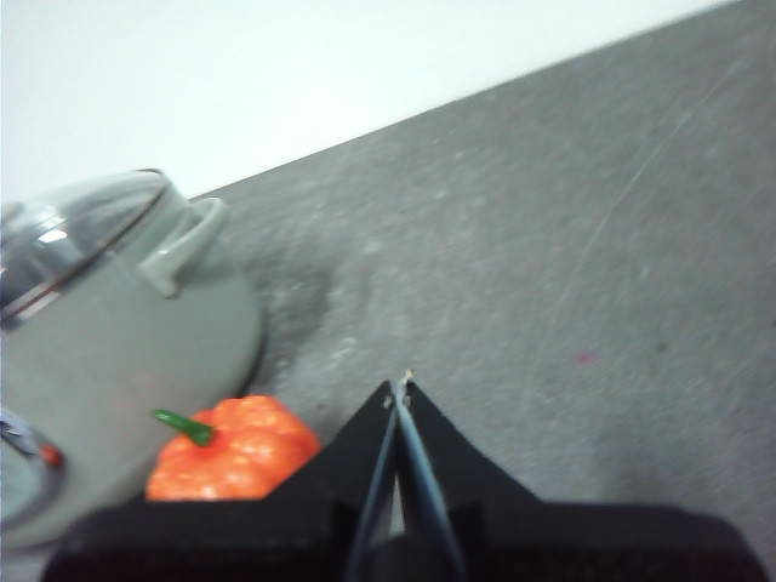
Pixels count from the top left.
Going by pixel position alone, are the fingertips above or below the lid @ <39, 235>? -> below
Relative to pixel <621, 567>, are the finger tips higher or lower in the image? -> higher
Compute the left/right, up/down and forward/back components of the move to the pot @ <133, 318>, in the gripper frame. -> left 5.6 inches / down 2.0 inches / forward 6.2 inches
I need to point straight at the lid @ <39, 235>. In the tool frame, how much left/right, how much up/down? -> left 10.3 inches / down 1.4 inches
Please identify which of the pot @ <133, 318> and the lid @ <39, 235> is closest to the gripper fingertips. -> the pot
